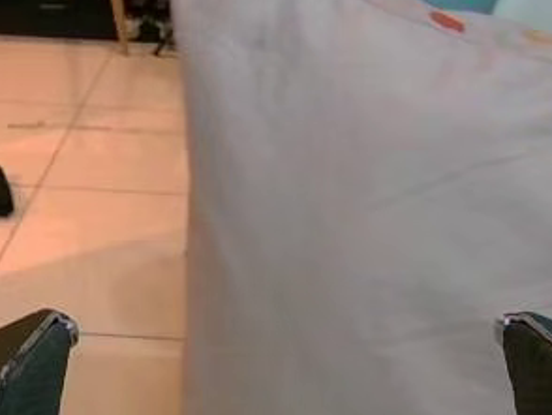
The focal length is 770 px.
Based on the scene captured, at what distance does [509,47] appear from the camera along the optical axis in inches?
15.00

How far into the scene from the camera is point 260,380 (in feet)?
1.364

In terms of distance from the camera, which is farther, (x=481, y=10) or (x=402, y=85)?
(x=481, y=10)

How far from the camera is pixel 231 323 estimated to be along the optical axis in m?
0.413

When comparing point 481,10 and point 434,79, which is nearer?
point 434,79

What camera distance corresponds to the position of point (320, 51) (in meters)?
0.367

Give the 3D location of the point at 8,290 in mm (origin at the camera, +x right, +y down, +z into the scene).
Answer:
(-477, 147, 1344)

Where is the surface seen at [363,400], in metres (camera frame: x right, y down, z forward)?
(0.045, 0.100, 0.394)

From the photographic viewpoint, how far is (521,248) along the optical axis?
370 millimetres

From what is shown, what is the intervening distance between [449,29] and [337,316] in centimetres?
15.0

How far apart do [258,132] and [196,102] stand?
34 millimetres

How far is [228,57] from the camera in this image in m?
0.371

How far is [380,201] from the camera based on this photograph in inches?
14.62

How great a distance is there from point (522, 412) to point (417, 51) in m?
0.283

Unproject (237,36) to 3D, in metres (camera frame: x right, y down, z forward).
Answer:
(-0.019, -0.081, 0.370)

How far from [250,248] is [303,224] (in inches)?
1.25

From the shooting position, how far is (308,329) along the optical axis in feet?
1.293

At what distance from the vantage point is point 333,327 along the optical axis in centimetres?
38.8

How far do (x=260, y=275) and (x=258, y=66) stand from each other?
10.5cm

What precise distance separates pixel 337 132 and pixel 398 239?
59mm
